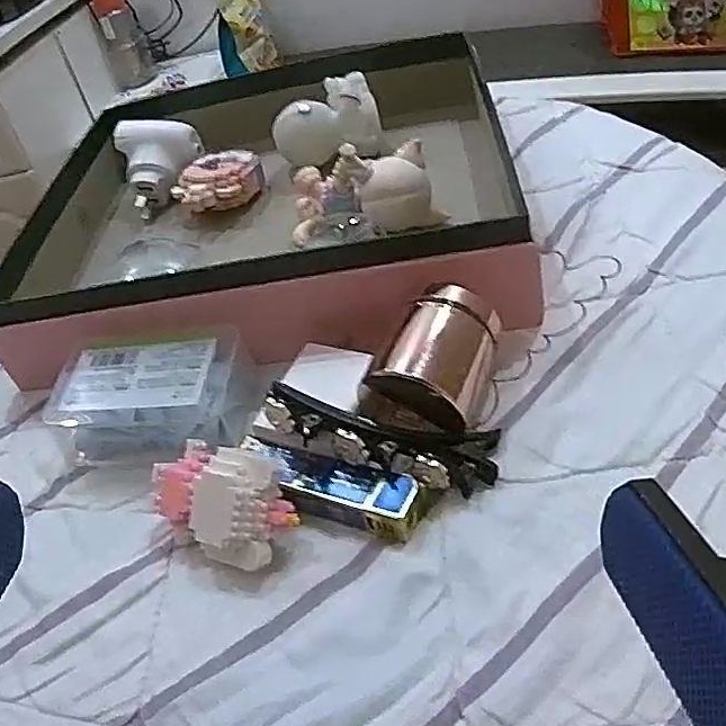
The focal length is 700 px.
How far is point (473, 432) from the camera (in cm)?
25.7
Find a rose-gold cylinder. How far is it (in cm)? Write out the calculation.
Pixel: (436, 368)
Endpoints: (399, 329), (491, 380)
Size in pixels = sqrt((491 - 399)^2 + (380 - 329)^2) = 105 px
Physical size ≈ 4.2 cm
Depth = focal length * physical size / size in pixels = 700 * 4.2 / 105 = 28.0 cm
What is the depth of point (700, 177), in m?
0.350
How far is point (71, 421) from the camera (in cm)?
29.1
